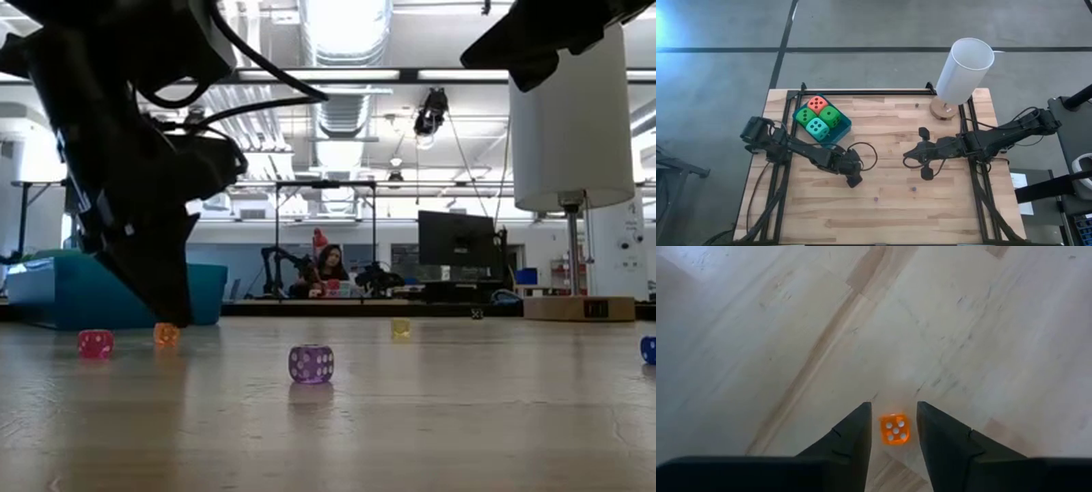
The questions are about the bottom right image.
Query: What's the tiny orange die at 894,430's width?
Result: approx. 16mm
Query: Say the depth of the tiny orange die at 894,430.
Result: approx. 113mm
